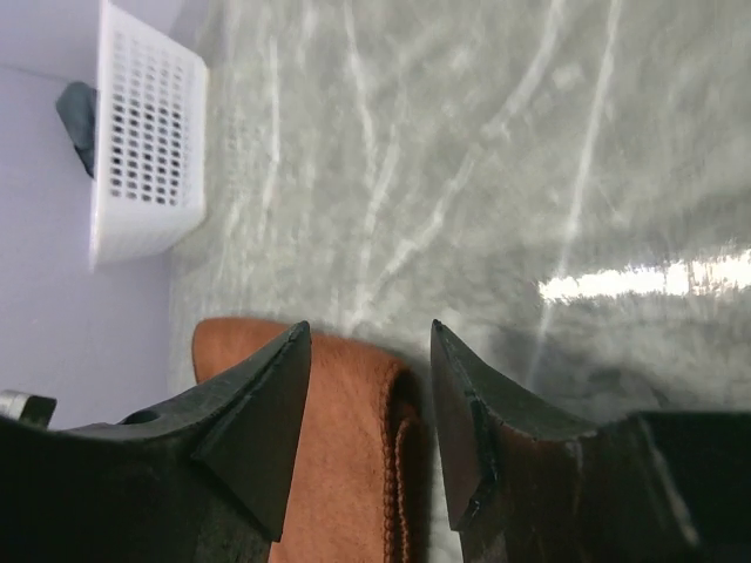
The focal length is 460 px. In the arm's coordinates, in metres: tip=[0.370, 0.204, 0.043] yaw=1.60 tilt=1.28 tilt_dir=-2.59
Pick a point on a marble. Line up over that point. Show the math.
Marble: pixel (520, 173)
Where the gripper would land: (453, 335)
Offset right in the picture ≈ 0.034 m
Offset up in the picture ≈ 0.051 m
Picture right, in the arm's axes = (cos(yaw), sin(yaw)) = (cos(1.60), sin(1.60)) = (-0.029, 1.000)
Picture up, in the arm's axes = (-sin(yaw), cos(yaw)) = (-1.000, -0.029)
Move = offset right × picture right + offset up × picture up = 0.034 × (-0.029, 1.000) + 0.051 × (-1.000, -0.029) = (-0.052, 0.033) m
Target = tip + move = (0.370, 0.204) + (-0.052, 0.033) = (0.318, 0.237) m
Distance to move = √((-0.052)² + 0.033²) = 0.062 m
Already lined up (within 0.02 m)? 0.062 ≥ 0.02, so no
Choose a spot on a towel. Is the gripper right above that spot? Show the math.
Towel: pixel (358, 495)
Where the gripper would land: (453, 335)
Offset right in the picture ≈ -0.058 m
Offset up in the picture ≈ -0.072 m
Picture right, in the arm's axes = (cos(yaw), sin(yaw)) = (cos(1.60), sin(1.60)) = (-0.029, 1.000)
Picture up, in the arm's axes = (-sin(yaw), cos(yaw)) = (-1.000, -0.029)
Move = offset right × picture right + offset up × picture up = -0.058 × (-0.029, 1.000) + (-0.072) × (-1.000, -0.029) = (0.074, -0.056) m
Target = tip + move = (0.370, 0.204) + (0.074, -0.056) = (0.444, 0.148) m
Distance to move = √(0.074² + (-0.056)²) = 0.093 m
Lined up (within 0.02 m)? 0.093 ≥ 0.02, so no
